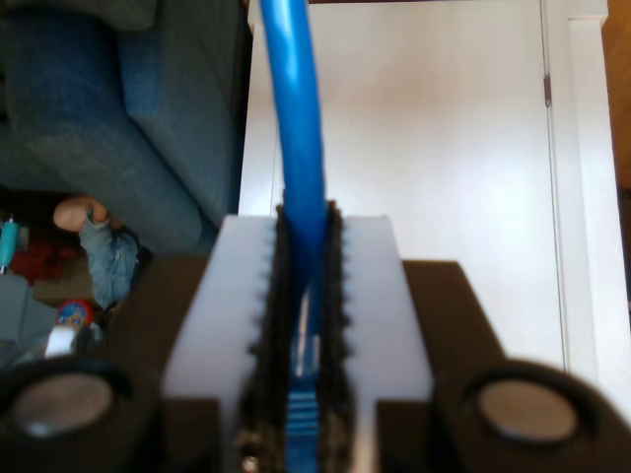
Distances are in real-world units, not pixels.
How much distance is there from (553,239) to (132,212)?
3.522ft

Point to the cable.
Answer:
(296, 118)

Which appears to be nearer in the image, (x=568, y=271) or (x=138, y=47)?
(x=138, y=47)

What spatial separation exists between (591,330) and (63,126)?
4.281ft

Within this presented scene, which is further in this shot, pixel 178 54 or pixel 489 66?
pixel 489 66

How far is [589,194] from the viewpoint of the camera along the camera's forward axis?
5.345 ft

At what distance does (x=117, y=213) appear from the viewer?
123.3cm

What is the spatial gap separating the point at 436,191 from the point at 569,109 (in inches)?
17.32

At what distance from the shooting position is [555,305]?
1.566 metres

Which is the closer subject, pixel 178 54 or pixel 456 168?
pixel 178 54

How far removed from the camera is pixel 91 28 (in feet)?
3.316

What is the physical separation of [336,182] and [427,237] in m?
0.304

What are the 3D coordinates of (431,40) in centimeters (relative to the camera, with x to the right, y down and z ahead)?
(32.6, -58.2, 181.4)

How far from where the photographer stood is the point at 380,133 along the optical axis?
5.750 feet

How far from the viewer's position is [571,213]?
1.621 m

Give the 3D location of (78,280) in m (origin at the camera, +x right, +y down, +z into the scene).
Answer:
(-1.377, 0.259, 3.408)

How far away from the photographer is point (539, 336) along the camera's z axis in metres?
1.554

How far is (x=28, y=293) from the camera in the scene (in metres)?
3.605
